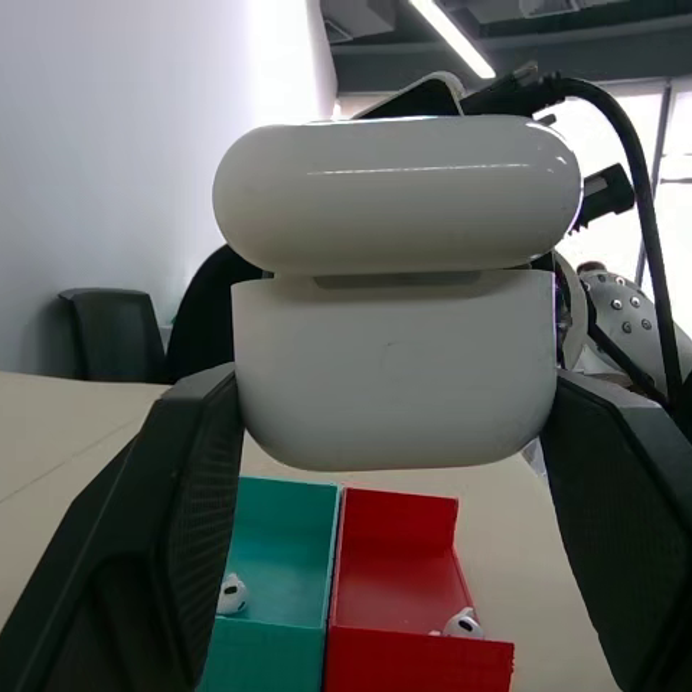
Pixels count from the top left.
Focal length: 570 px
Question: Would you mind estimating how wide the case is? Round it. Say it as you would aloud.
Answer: three centimetres

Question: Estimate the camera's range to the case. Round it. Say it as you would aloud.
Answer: nine centimetres

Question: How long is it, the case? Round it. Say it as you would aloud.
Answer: five centimetres

